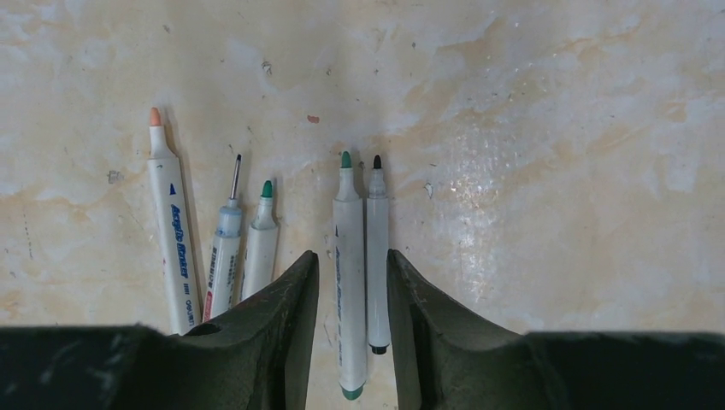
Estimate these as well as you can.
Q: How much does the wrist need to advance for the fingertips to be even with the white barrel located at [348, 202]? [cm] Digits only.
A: 2.1
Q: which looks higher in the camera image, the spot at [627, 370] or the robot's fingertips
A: The robot's fingertips
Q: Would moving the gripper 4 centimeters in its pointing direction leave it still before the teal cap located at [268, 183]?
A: No
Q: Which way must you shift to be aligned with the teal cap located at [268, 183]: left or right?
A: left
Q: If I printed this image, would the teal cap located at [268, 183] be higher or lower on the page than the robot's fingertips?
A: Higher
